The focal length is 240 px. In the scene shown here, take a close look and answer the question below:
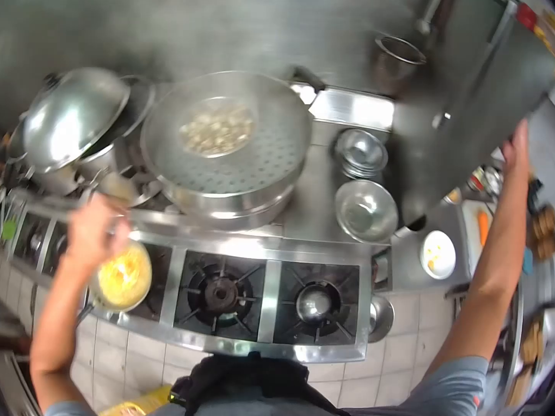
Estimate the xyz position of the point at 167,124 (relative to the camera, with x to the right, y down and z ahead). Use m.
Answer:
(-0.281, -0.216, 0.540)

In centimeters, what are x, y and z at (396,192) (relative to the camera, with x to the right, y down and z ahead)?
(43.0, -5.1, 77.6)

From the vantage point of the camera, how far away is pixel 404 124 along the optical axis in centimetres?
68.7

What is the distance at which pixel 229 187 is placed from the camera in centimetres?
56.0

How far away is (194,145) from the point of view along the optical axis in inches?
21.27

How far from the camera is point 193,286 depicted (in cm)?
77.2

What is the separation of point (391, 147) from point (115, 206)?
32.91 inches

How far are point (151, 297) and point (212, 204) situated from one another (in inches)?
18.08

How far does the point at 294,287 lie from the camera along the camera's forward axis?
0.798m

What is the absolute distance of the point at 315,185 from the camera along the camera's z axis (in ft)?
2.696

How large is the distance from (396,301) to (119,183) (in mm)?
1647

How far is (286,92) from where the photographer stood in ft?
1.843

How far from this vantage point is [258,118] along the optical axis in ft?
1.963

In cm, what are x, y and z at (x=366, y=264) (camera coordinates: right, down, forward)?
(34.2, 21.6, 84.4)

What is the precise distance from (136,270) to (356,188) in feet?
2.619

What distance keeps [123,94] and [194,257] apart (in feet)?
1.991

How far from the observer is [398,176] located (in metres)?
0.760

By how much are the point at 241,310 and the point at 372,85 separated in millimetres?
871
